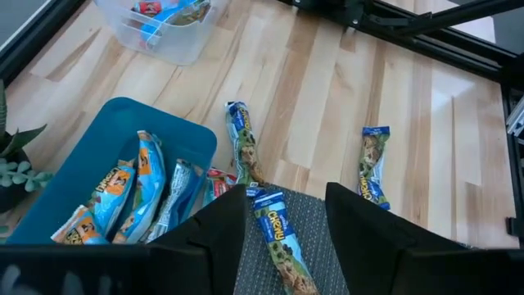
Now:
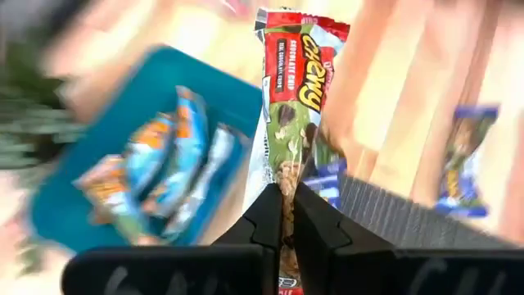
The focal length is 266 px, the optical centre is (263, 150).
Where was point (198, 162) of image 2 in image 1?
[160, 194]
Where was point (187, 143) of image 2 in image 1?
[149, 179]
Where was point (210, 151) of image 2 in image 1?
[170, 184]
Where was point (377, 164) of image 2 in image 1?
[309, 179]
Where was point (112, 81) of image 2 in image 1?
[67, 128]
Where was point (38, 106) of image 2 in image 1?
[0, 161]
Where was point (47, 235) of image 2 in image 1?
hidden
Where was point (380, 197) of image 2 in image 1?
[314, 206]
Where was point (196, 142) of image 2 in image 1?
[157, 178]
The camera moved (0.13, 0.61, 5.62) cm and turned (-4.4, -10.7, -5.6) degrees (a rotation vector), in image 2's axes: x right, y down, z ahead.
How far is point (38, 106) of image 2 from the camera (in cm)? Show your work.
Match in image 1: (0, 161)
Lens distortion: small
With the camera's turn undone = (0, 161) rotated by (4.4, 10.7, 5.6) degrees = (84, 121)
Shift in x = 84 - 38 = 46 px
Pixels from centre = 84 - 263 = -179 px
Depth = (focal length * move right - pixels from centre * move ahead) / shift = (266 * 0.13 - (-179) * 5.62) / 46 = (34.58 - (-1005.98)) / 46 = 1040.56 / 46 = 22.6 cm
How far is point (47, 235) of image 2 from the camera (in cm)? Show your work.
Match in image 1: hidden, so can't triangulate
Depth by eye: about 19.4 cm
